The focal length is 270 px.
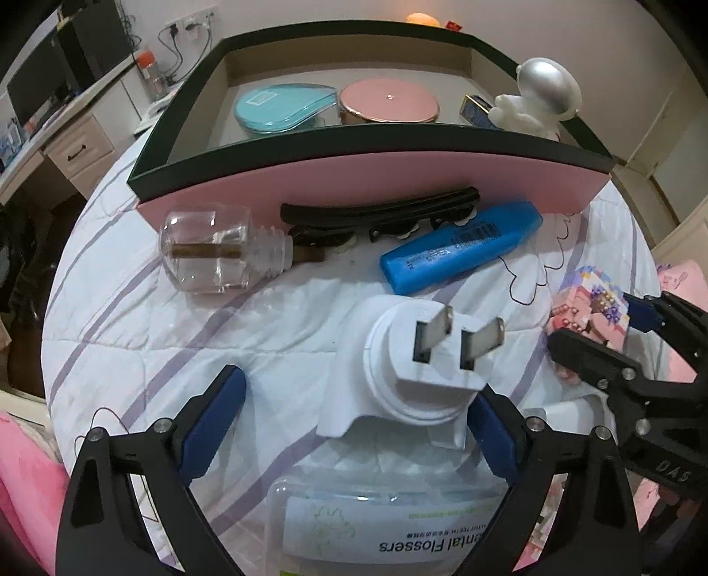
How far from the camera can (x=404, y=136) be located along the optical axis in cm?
9.2

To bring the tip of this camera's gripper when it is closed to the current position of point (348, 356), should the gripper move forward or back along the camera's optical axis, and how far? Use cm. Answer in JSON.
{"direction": "back", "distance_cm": 4.9}

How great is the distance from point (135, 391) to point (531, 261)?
8.64 inches

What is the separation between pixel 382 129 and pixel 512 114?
0.368 feet

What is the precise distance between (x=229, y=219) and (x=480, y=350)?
105 mm

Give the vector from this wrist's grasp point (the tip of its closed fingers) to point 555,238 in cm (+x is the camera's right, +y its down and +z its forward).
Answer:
(13.3, -6.9, 0.4)

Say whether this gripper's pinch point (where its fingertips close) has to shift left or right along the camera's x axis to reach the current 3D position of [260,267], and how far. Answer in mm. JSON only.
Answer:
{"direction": "left", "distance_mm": 39}

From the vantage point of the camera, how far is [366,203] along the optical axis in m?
0.121

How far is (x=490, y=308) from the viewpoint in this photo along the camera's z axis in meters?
0.117

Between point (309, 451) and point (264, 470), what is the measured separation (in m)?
0.021

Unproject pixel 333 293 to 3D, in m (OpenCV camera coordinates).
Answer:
(-0.006, 0.001, 0.119)

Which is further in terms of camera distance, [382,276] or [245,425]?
[382,276]

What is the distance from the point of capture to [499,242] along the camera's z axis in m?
0.121

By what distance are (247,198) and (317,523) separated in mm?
138

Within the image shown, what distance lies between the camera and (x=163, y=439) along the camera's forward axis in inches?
2.26

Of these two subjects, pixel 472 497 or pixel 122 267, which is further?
pixel 122 267

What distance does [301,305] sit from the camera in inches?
4.59

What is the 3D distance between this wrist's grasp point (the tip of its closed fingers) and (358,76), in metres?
0.254

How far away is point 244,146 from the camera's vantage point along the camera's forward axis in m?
0.085

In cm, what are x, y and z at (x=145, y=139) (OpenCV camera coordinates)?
(-19.8, -15.0, 18.1)

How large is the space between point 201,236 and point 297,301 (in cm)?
5.1

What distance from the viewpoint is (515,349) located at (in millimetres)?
109

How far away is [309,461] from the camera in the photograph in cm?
9.1

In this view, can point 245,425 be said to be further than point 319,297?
No

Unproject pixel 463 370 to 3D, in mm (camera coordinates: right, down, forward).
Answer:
(31, 21, 66)
